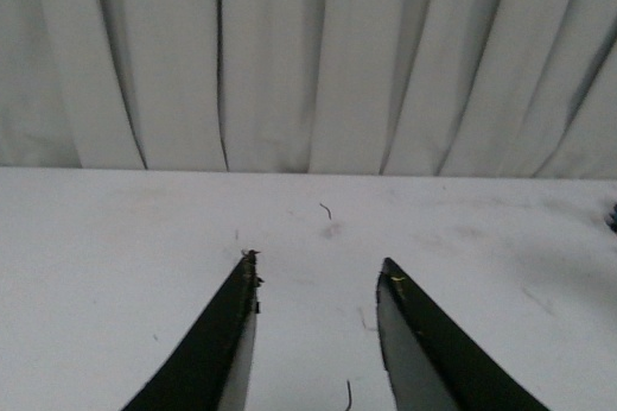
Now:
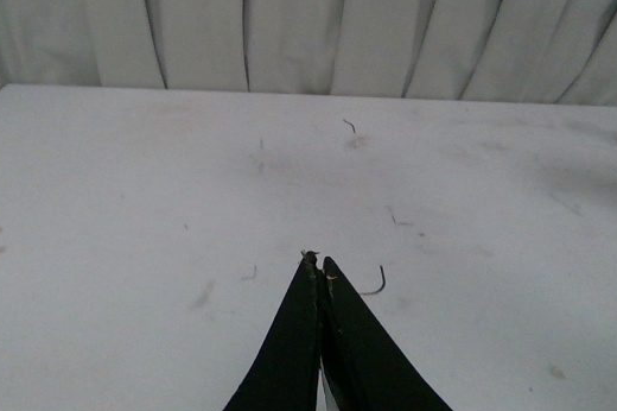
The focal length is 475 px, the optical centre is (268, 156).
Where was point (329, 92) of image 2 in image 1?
[307, 170]
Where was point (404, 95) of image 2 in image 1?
[381, 172]
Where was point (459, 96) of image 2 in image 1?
[437, 172]
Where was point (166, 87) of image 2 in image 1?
[146, 168]
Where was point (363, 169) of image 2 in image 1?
[337, 262]
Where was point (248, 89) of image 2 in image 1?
[227, 169]
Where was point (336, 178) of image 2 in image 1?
[309, 275]
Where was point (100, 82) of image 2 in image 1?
[80, 164]
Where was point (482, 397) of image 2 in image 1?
out of view
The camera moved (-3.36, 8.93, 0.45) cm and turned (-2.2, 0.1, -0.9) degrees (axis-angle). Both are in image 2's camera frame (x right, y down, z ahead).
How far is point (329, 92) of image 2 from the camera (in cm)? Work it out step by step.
In image 1: (307, 170)
Lens distortion: small
Corrected for the turn = (307, 170) rotated by (2.2, -0.1, 0.9) degrees = (306, 152)
Shift in y = 152 - 92 = 60 px
Pixels from centre = 152 - 156 = -4 px
Depth = (focal length * move down - pixels from centre * move ahead) / shift = (475 * 8.93 - (-4) * 0.45) / 60 = (4241.75 - (-1.8)) / 60 = 4243.55 / 60 = 70.7 cm
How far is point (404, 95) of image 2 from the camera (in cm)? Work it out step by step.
In image 1: (381, 172)
Lens distortion: small
Corrected for the turn = (381, 172) rotated by (2.2, -0.1, 0.9) degrees = (380, 156)
Shift in y = 156 - 95 = 61 px
Pixels from centre = 156 - 156 = 0 px
Depth = (focal length * move down - pixels from centre * move ahead) / shift = (475 * 8.93 - 0 * 0.45) / 61 = (4241.75 - 0) / 61 = 4241.75 / 61 = 69.5 cm
